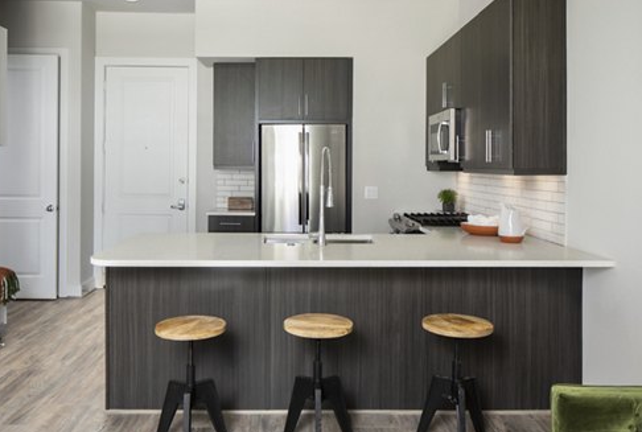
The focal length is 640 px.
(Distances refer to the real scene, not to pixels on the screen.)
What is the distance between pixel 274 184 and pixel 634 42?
332cm

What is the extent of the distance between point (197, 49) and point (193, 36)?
907mm

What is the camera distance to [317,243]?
12.7 ft

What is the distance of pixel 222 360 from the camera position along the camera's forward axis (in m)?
3.41

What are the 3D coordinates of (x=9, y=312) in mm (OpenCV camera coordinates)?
(-2851, 884, 5740)

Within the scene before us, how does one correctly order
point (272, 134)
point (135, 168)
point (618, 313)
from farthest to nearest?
point (135, 168), point (272, 134), point (618, 313)

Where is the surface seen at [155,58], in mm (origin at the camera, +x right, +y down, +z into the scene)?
(-1743, -1652, 6654)

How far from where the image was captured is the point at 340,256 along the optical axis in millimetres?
3234

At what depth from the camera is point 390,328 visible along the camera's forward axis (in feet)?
11.3

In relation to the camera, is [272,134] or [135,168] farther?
[135,168]

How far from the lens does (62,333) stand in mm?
5013

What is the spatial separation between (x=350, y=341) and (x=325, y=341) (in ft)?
0.45

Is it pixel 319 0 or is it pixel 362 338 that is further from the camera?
pixel 319 0

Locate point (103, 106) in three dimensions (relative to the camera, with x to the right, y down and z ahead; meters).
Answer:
(-2.30, -1.16, 6.67)

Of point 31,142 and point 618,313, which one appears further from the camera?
point 31,142

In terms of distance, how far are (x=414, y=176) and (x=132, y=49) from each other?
323 cm

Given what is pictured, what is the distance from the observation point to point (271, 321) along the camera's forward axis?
11.2 feet

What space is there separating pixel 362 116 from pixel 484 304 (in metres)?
2.85

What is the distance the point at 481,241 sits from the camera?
157 inches

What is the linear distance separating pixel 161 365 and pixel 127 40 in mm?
4356

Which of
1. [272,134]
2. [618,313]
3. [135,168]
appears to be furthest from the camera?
[135,168]

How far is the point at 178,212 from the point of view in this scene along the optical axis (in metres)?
6.74

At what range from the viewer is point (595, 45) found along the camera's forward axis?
328cm
